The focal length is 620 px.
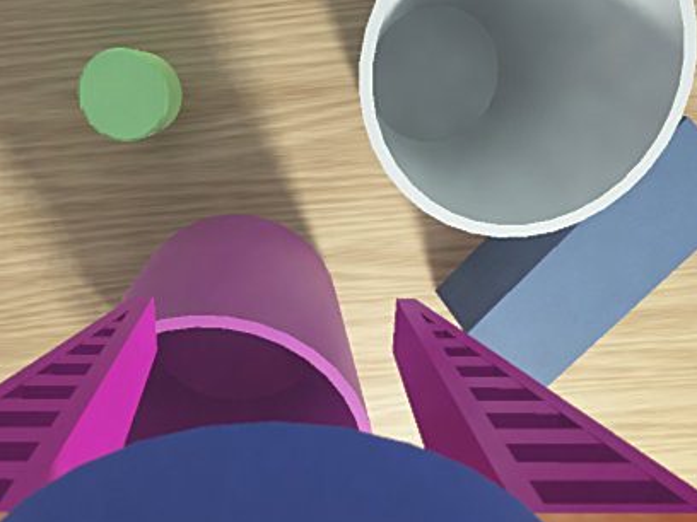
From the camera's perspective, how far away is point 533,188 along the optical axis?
0.182 m

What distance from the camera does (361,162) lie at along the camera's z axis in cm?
25.1

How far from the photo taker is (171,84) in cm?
21.4

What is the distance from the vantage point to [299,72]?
0.781ft

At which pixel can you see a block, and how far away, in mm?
(595,260), 221 mm

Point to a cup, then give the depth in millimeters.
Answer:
(528,58), 220 millimeters

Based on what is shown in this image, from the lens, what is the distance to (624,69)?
17.4cm

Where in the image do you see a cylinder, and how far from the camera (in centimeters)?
(128, 94), 20.3 centimeters

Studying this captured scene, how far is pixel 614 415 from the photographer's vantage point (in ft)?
0.973

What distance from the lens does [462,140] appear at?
0.240 m

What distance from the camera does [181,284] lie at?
6.55 inches
